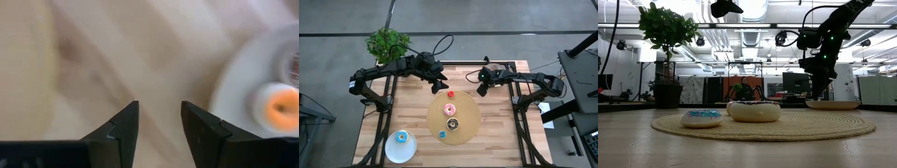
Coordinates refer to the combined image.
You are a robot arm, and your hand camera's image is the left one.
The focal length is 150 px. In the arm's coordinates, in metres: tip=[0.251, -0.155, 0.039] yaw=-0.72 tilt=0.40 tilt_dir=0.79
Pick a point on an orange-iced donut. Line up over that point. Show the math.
Orange-iced donut: at (276, 107)
Where the gripper would land: (158, 102)
Error right in the picture ≈ 0.110 m
Error up in the picture ≈ -0.004 m
Picture right, in the arm's axes = (cos(yaw), sin(yaw)) = (cos(-0.72), sin(-0.72)) = (0.752, -0.659)
Picture up, in the arm's axes = (-sin(yaw), cos(yaw)) = (0.659, 0.752)
Move = error right * picture right + error up * picture up = 0.110 * (0.752, -0.659) + (-0.004) * (0.659, 0.752) = (0.080, -0.075) m
New position = tip + move = (0.251, -0.155) + (0.080, -0.075) = (0.331, -0.230) m
Length of the move = sqrt(0.080^2 + (-0.075)^2) = 0.110 m
Lined up before moving (within 0.02 m)? 0.110 >= 0.02, so no
